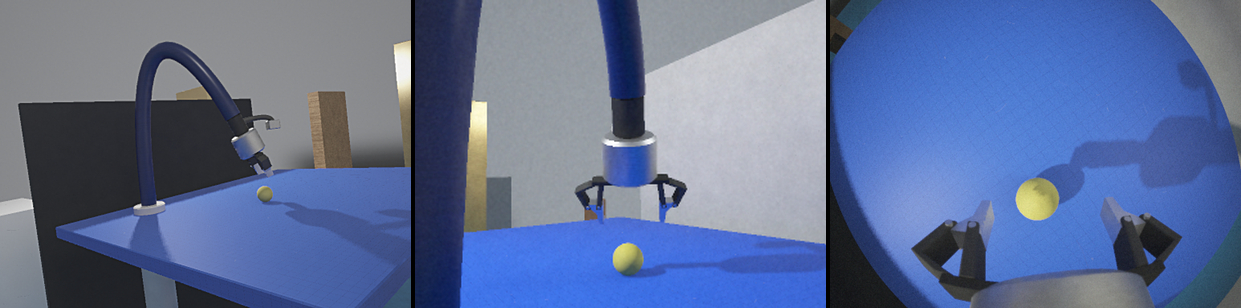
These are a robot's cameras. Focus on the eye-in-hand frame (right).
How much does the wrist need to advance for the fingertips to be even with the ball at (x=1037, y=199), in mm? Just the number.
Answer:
29
